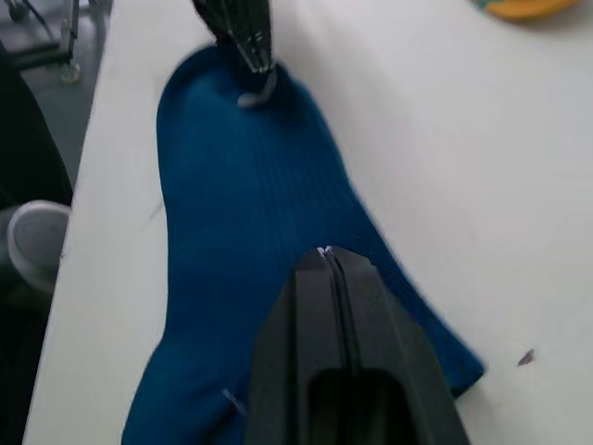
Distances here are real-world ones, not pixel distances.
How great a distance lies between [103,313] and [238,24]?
0.120 meters

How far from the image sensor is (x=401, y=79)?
186 mm

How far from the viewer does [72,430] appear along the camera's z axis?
0.115 m

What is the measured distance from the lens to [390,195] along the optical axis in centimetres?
14.6

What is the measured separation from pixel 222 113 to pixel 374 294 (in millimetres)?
134

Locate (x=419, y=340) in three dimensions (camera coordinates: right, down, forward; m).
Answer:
(0.022, 0.021, 0.063)

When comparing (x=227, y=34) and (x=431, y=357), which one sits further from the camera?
(x=227, y=34)

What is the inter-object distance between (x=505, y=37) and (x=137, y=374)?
24.1 cm

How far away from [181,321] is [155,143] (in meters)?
0.099

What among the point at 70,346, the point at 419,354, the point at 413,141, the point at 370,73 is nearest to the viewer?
the point at 419,354

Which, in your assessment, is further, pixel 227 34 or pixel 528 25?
pixel 528 25

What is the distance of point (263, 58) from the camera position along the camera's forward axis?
5.34 inches

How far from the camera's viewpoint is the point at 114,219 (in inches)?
6.32

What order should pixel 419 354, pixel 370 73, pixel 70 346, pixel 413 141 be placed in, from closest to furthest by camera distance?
1. pixel 419 354
2. pixel 70 346
3. pixel 413 141
4. pixel 370 73

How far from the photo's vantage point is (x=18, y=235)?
0.907 feet

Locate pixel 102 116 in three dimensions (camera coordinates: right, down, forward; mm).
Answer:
(-108, -60, 202)

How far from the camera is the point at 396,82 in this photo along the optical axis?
0.606 ft

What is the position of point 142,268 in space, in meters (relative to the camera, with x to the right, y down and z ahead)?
(-0.061, 0.018, 0.145)

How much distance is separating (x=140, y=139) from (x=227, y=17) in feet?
0.272

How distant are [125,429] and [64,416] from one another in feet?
0.081

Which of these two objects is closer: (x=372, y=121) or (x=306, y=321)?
(x=306, y=321)

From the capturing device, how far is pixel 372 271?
75 millimetres

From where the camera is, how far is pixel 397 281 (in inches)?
4.90
